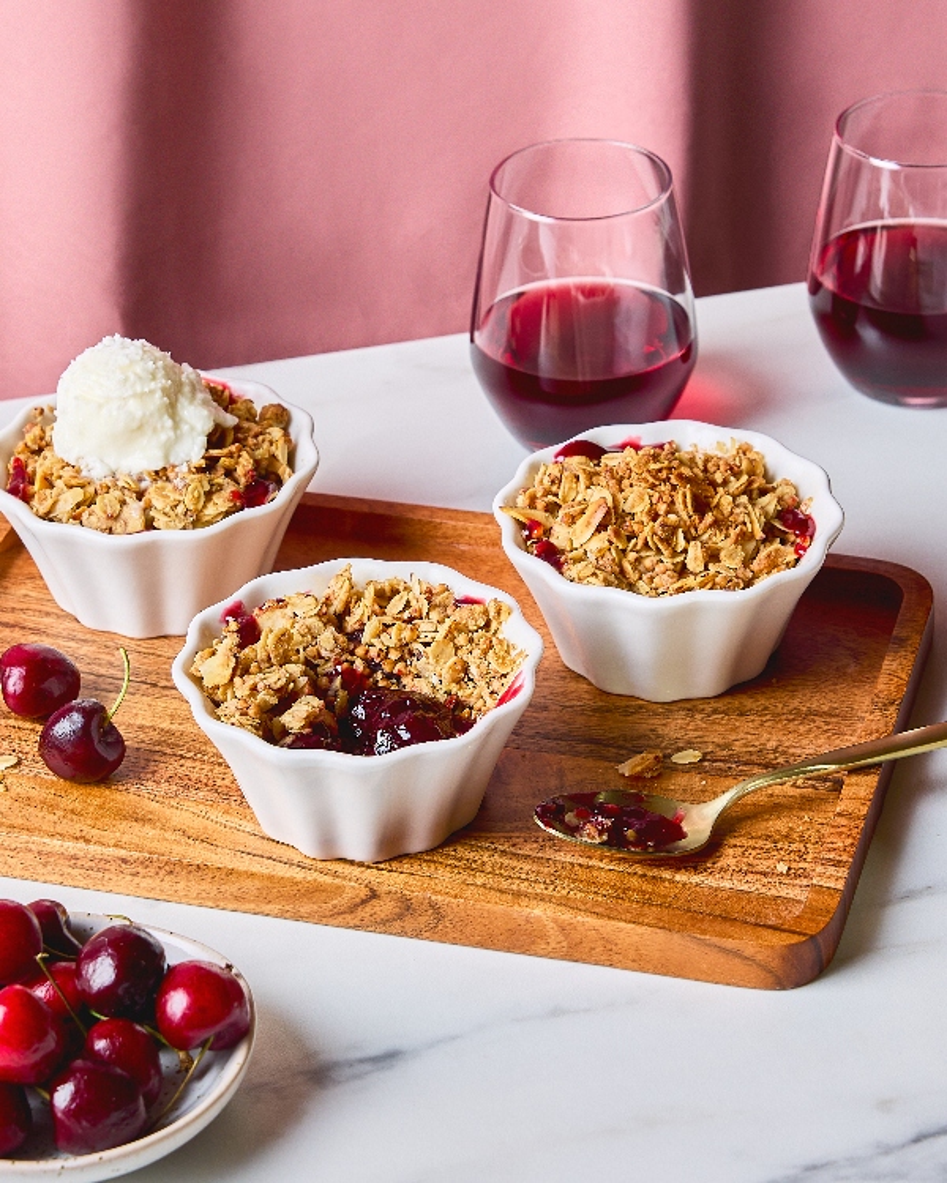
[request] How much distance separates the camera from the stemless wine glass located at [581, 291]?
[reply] 87.6 cm
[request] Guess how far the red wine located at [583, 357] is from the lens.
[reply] 87.3 cm
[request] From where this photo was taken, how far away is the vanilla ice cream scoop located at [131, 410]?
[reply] 82.5 cm
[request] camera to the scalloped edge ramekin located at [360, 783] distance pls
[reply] 71.5 cm
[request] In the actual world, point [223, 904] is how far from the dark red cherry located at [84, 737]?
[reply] 6.9 cm
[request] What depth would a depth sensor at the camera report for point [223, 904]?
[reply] 73.2 cm
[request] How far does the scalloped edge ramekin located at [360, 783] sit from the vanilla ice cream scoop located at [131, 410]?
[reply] 17.7 cm
